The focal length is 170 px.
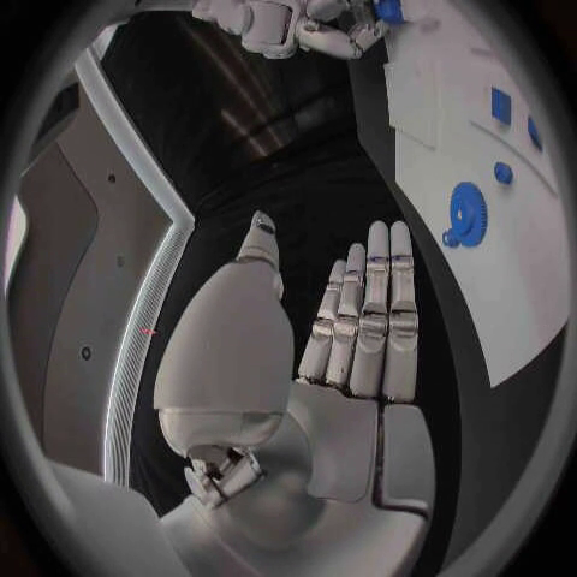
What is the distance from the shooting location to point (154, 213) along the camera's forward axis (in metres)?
1.143

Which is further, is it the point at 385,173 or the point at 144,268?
the point at 144,268

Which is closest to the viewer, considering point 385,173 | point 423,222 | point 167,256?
point 423,222

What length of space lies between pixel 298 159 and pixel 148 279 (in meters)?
1.495

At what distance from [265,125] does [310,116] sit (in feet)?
1.098

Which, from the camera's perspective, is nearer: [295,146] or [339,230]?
[339,230]

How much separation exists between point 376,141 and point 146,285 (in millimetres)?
1660

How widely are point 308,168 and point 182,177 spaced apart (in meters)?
1.239

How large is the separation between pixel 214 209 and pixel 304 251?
48.19 inches

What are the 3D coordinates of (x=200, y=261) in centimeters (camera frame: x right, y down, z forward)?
(-72.6, -18.2, 118.5)

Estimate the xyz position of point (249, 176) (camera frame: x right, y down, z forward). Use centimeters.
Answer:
(-35.3, -79.2, 125.6)

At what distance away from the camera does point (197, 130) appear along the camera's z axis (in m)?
0.948

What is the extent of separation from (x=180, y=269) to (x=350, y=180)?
1502 mm

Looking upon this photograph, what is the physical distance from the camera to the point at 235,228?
1.161m

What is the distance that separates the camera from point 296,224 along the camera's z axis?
3.033 ft

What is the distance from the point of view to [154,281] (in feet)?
3.736

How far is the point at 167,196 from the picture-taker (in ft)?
4.132

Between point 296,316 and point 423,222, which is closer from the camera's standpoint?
point 423,222

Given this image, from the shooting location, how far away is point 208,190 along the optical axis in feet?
4.510

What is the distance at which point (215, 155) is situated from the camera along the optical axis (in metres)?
1.123

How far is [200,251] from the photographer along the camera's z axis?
4.108 feet

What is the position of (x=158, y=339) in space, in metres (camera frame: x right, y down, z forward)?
(-1.037, 0.316, 1.002)

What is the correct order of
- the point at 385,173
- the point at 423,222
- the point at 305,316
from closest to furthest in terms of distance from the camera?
the point at 423,222 → the point at 385,173 → the point at 305,316
